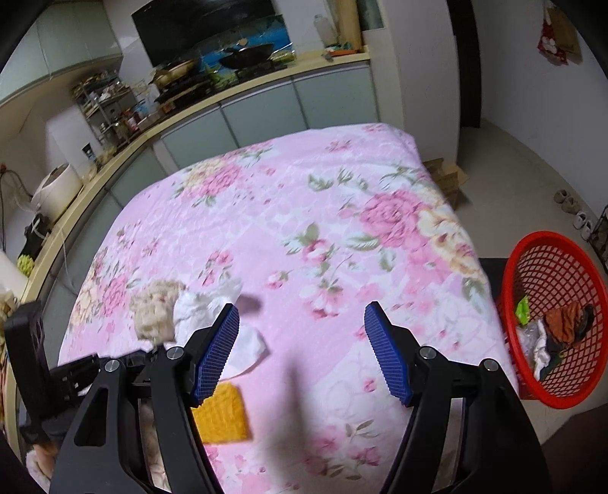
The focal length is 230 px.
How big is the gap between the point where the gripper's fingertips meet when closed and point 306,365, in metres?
0.059

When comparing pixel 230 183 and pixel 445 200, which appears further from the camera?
pixel 230 183

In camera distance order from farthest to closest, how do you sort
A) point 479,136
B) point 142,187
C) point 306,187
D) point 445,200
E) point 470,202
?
point 479,136 → point 470,202 → point 142,187 → point 306,187 → point 445,200

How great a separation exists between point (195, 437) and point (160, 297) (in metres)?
0.186

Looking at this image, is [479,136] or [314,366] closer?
[314,366]

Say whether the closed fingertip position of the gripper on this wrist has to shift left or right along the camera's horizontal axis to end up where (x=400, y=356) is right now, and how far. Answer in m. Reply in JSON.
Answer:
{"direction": "right", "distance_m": 0.035}

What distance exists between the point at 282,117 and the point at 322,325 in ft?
3.560

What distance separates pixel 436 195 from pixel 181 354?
0.275 meters

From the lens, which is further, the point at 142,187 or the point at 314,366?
the point at 142,187

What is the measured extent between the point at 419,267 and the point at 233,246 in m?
0.201

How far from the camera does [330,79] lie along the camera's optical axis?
87.6cm

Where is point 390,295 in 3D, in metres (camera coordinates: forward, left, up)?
(0.175, -0.071, -0.037)

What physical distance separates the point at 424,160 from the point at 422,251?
1.001 m

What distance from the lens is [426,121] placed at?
31.40 inches

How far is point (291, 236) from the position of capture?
251 millimetres

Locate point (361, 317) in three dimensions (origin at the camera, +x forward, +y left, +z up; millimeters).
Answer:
(172, -47, -53)

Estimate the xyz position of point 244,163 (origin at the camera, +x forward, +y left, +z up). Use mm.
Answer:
(393, 104, 156)

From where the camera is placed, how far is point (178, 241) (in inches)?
12.20

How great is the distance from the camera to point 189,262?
0.273 metres

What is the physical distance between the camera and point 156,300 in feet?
0.614

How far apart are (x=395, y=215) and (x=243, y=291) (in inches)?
6.72

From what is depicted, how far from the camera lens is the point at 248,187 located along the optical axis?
340mm

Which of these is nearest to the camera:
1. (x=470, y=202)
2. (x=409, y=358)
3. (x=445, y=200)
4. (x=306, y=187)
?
(x=409, y=358)

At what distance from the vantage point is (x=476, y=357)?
11.8 centimetres

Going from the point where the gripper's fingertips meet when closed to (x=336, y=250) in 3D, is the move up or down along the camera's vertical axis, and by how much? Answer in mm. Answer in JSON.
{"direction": "up", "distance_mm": 35}

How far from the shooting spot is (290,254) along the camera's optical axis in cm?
23.5

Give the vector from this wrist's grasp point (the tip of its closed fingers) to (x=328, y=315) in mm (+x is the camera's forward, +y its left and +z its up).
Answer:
(54, -20, -16)
